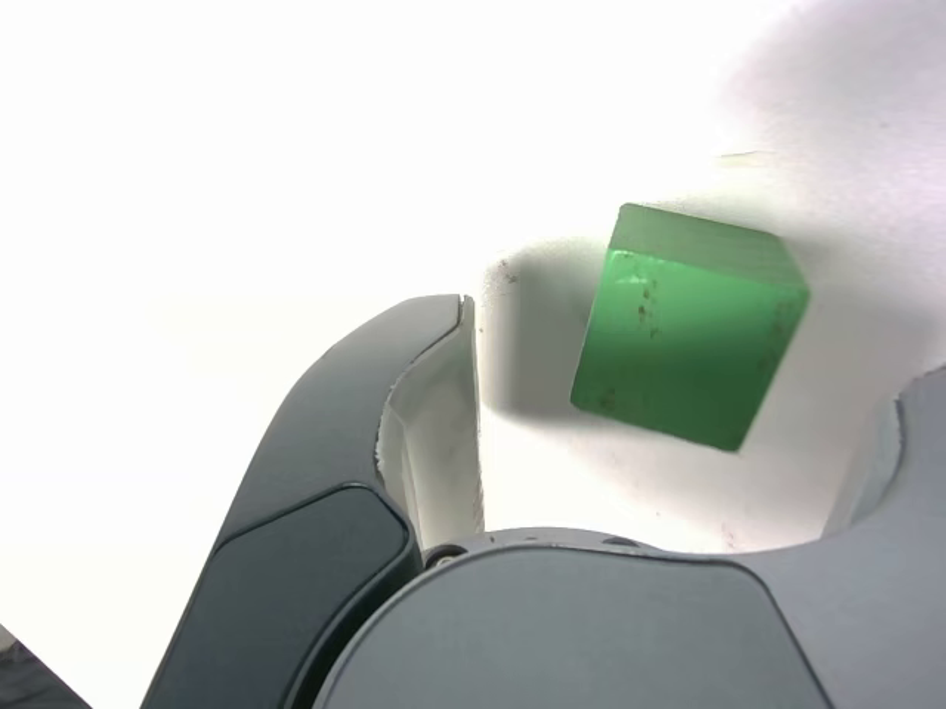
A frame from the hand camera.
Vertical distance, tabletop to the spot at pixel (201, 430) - 0 mm
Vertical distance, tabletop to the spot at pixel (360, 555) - 115 mm
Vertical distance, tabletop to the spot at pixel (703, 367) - 39 mm
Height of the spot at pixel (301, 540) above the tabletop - 115 mm
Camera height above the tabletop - 157 mm
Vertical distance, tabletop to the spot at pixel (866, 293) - 0 mm
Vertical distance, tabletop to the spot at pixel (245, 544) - 116 mm
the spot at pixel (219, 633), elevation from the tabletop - 127 mm
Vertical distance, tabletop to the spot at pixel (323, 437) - 99 mm
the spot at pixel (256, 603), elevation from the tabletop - 123 mm
